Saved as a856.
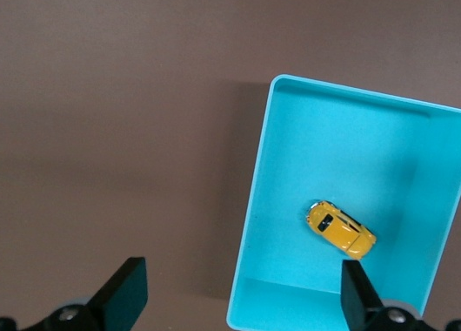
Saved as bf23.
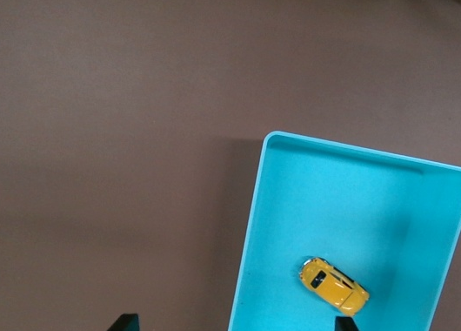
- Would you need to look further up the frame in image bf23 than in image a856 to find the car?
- no
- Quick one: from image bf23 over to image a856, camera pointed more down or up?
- down
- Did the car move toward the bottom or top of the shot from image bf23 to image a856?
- top
